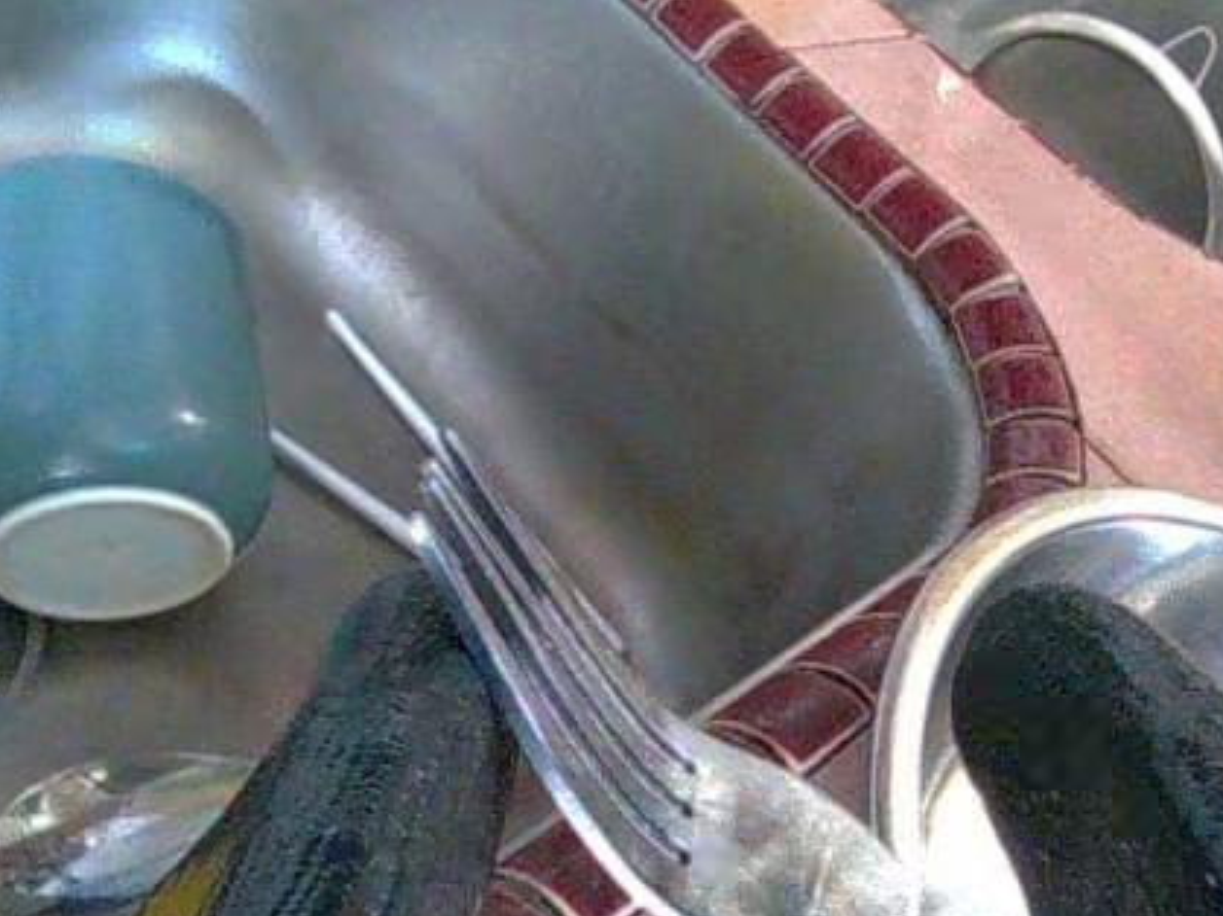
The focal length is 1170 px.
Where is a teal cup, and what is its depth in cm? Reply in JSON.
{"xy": [97, 468], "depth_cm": 25.8}
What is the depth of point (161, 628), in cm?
31.3
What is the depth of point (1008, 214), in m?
0.286
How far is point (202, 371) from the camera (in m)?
0.282
